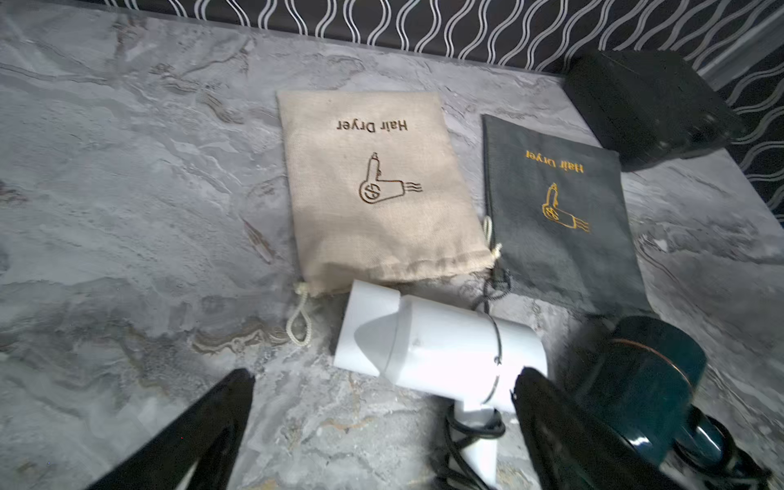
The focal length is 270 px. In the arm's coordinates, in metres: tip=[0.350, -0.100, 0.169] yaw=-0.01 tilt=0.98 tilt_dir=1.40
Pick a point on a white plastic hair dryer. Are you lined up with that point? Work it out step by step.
White plastic hair dryer: at (453, 353)
Spot straight below the gripper: (343, 387)
Error right in the picture ≈ 0.072 m
Error up in the picture ≈ 0.021 m
Picture right, in the arm's axes = (cos(yaw), sin(yaw)) = (cos(-0.01), sin(-0.01)) = (1.000, -0.010)
Picture up, in the arm's axes = (-sin(yaw), cos(yaw)) = (0.010, 1.000)
Move = error right × picture right + error up × picture up = 0.072 × (1.000, -0.010) + 0.021 × (0.010, 1.000) = (0.072, 0.020) m
Target = tip + move = (0.350, -0.100) + (0.072, 0.020) = (0.422, -0.080) m
Length of the move = √(0.072² + 0.020²) = 0.075 m
Lined up (within 0.02 m)? 0.075 ≥ 0.02, so no
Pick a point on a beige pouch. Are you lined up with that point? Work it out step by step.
Beige pouch: at (385, 217)
Spot straight below the gripper: (343, 387)
Error right in the picture ≈ 0.033 m
Error up in the picture ≈ 0.155 m
Picture right, in the arm's axes = (cos(yaw), sin(yaw)) = (cos(-0.01), sin(-0.01)) = (1.000, -0.010)
Picture up, in the arm's axes = (-sin(yaw), cos(yaw)) = (0.010, 1.000)
Move = error right × picture right + error up × picture up = 0.033 × (1.000, -0.010) + 0.155 × (0.010, 1.000) = (0.035, 0.155) m
Target = tip + move = (0.350, -0.100) + (0.035, 0.155) = (0.385, 0.055) m
Length of the move = √(0.035² + 0.155²) = 0.159 m
Lined up (within 0.02 m)? 0.159 ≥ 0.02, so no
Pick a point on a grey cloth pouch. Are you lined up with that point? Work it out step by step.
Grey cloth pouch: at (556, 206)
Spot straight below the gripper: (343, 387)
Error right in the picture ≈ 0.271 m
Error up in the picture ≈ 0.202 m
Picture right, in the arm's axes = (cos(yaw), sin(yaw)) = (cos(-0.01), sin(-0.01)) = (1.000, -0.010)
Picture up, in the arm's axes = (-sin(yaw), cos(yaw)) = (0.010, 1.000)
Move = error right × picture right + error up × picture up = 0.271 × (1.000, -0.010) + 0.202 × (0.010, 1.000) = (0.273, 0.199) m
Target = tip + move = (0.350, -0.100) + (0.273, 0.199) = (0.623, 0.099) m
Length of the move = √(0.273² + 0.199²) = 0.338 m
Lined up (within 0.02 m)? 0.338 ≥ 0.02, so no
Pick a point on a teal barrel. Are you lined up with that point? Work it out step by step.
Teal barrel: at (638, 388)
Spot straight below the gripper: (343, 387)
Error right in the picture ≈ 0.235 m
Error up in the picture ≈ -0.002 m
Picture right, in the arm's axes = (cos(yaw), sin(yaw)) = (cos(-0.01), sin(-0.01)) = (1.000, -0.010)
Picture up, in the arm's axes = (-sin(yaw), cos(yaw)) = (0.010, 1.000)
Move = error right × picture right + error up × picture up = 0.235 × (1.000, -0.010) + (-0.002) × (0.010, 1.000) = (0.235, -0.004) m
Target = tip + move = (0.350, -0.100) + (0.235, -0.004) = (0.585, -0.104) m
Length of the move = √(0.235² + (-0.004)²) = 0.235 m
Lined up (within 0.02 m)? 0.235 ≥ 0.02, so no
